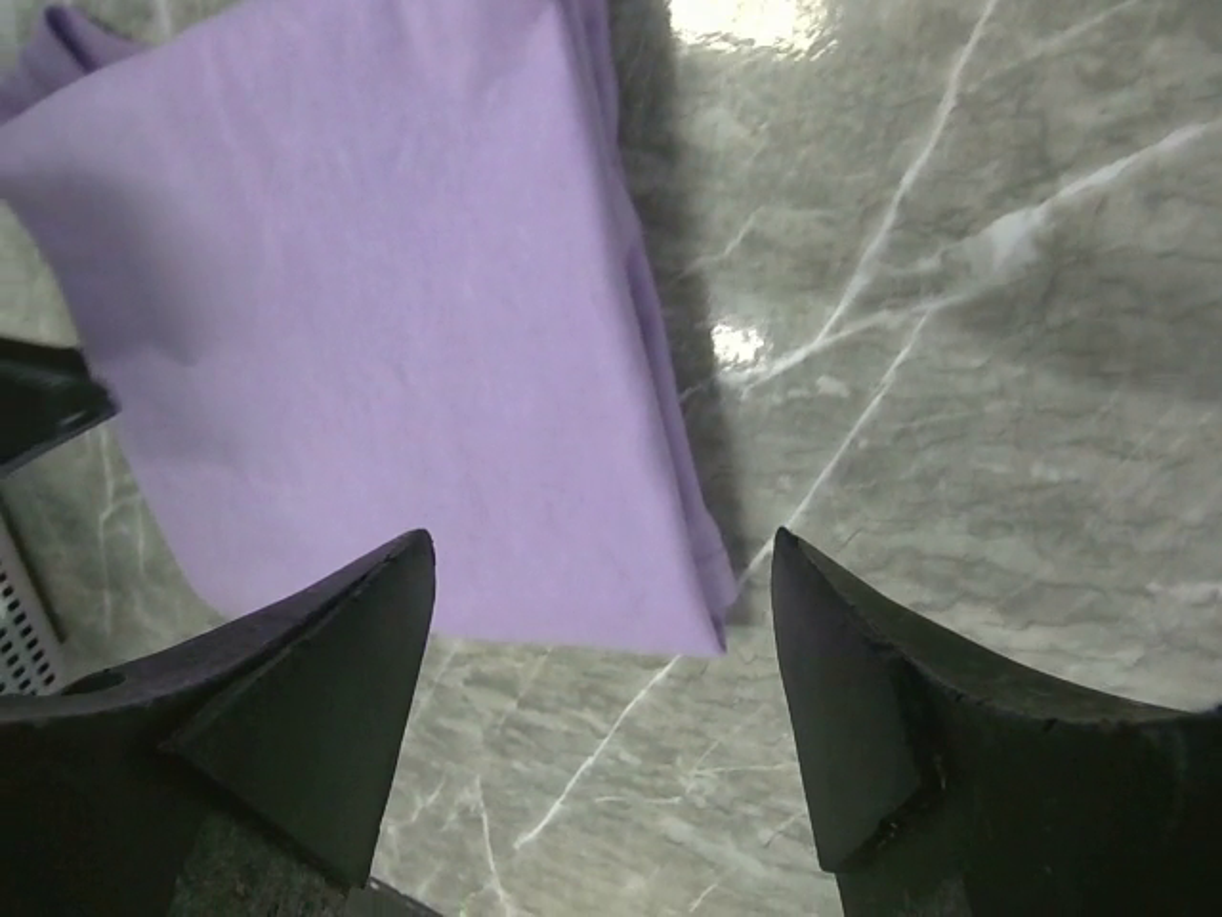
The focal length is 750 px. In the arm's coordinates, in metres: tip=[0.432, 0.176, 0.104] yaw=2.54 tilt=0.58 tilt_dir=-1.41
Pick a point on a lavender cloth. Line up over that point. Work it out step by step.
Lavender cloth: pixel (337, 230)
Spot straight below the gripper: (733, 395)
Gap right in the image: about -0.113 m
Gap up in the image: about 0.043 m
Image right, in the arm's axes = (cos(yaw), sin(yaw)) = (cos(2.54), sin(2.54)) = (-0.824, 0.566)
Image up, in the arm's axes = (-sin(yaw), cos(yaw)) = (-0.566, -0.824)
Move = gap right * image right + gap up * image up = -0.113 * (-0.824, 0.566) + 0.043 * (-0.566, -0.824) = (0.069, -0.099) m
New position = tip + move = (0.432, 0.176) + (0.069, -0.099) = (0.501, 0.077) m
Length of the move = sqrt(0.069^2 + (-0.099)^2) = 0.121 m
Already lined up (within 0.02 m)? 0.121 >= 0.02, so no
